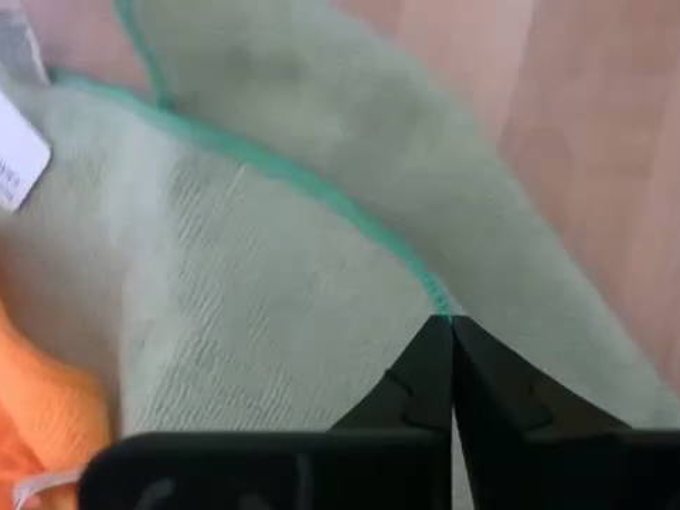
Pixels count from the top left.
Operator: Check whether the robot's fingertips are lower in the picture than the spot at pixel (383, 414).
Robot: no
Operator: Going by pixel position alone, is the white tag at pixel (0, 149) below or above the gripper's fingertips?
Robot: above
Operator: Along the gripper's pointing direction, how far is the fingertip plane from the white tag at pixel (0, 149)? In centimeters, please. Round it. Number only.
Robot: 9
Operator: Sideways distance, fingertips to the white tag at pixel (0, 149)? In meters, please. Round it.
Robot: left: 0.17
